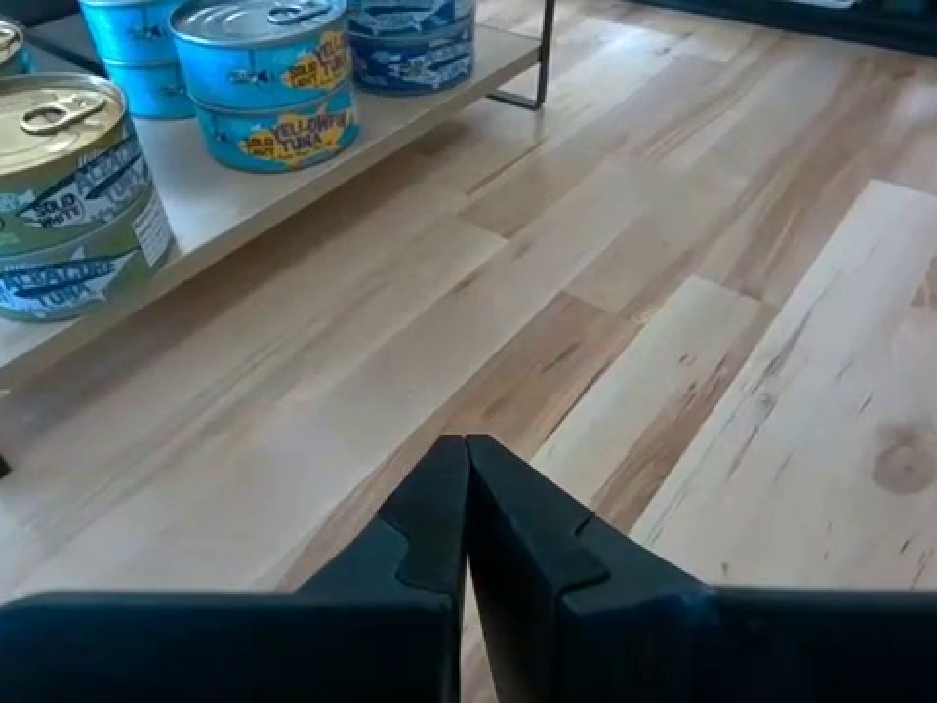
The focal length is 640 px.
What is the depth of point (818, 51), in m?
0.49
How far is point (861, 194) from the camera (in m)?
0.35
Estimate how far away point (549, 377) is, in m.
0.27
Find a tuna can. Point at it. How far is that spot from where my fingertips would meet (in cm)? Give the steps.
Where the fingertips would meet: pixel (470, 468), depth ≈ 11.0 cm
Tuna can: pixel (262, 47), depth ≈ 27.6 cm
Forward = object depth − fingertip depth = 27.6 − 11.0 = 16.6 cm
Right of the fingertips ≈ -7.6 cm
Down from the fingertips ≈ -15.5 cm
Distance = √(forward² + right² + down²) = √(16.6² + (-7.6)² + (-15.5)²) = 23.9 cm
